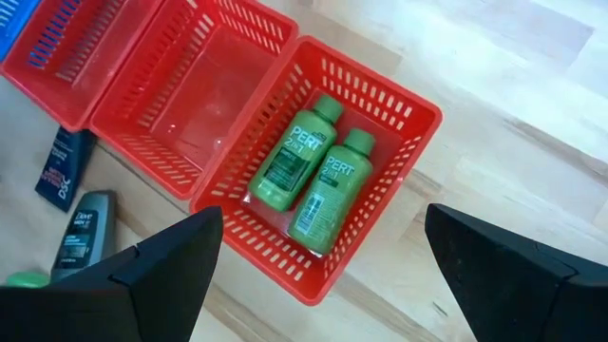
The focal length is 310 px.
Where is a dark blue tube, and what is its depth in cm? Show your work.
Position in the image: (62, 165)
Endpoints: (47, 159), (83, 174)
Span in pixels = √((83 − 47)² + (174 − 159)²) = 39 px
Actual span ≈ 3.6 cm
Depth = focal length × actual span ÷ span in pixels = 310 × 3.6 ÷ 39 = 28.6 cm
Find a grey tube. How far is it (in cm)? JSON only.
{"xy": [86, 233], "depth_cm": 26.7}
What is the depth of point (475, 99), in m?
0.248
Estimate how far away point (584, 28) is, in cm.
23.8
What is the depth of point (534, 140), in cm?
23.7
